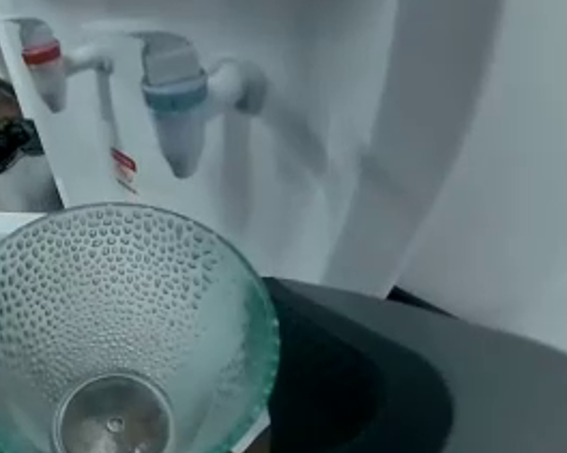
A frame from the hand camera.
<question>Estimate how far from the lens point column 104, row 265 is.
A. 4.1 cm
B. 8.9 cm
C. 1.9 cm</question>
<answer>B</answer>
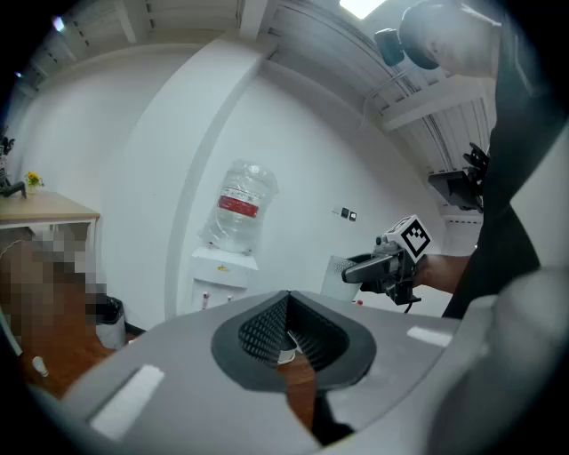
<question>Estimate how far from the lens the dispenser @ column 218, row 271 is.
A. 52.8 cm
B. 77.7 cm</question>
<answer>A</answer>
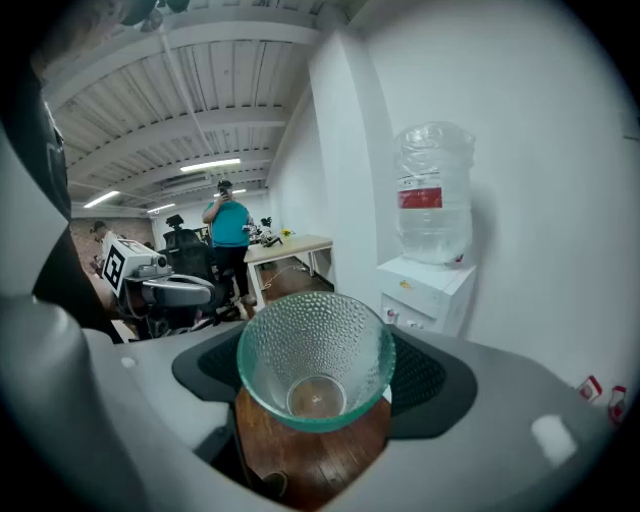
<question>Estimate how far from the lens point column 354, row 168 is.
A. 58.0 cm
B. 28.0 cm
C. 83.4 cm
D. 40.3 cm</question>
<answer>C</answer>
